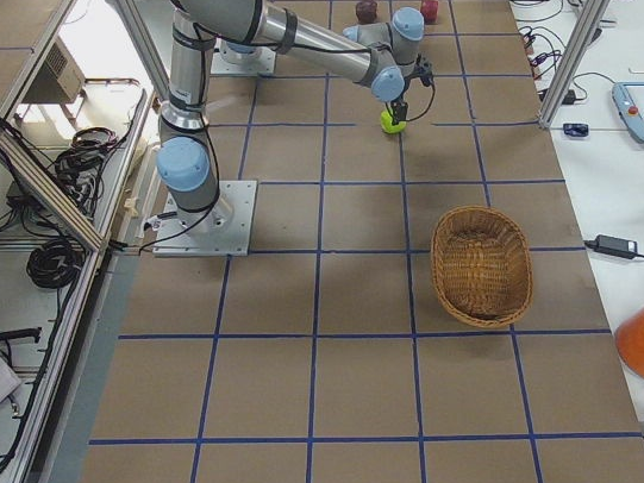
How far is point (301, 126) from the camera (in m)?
1.417
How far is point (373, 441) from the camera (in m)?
0.946
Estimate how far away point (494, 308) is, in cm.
108.4
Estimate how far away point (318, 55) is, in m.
0.875
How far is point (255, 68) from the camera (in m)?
1.553
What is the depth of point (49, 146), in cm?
228.5
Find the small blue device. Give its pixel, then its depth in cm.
(574, 130), 149.5 cm
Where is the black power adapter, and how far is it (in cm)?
(601, 244), 125.7 cm
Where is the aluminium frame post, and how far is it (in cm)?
(582, 32), 113.4 cm
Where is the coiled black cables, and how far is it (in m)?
(51, 264), 1.984 m
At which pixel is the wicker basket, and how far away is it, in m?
(482, 262), 1.141 m
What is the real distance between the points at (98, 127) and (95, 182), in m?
0.412
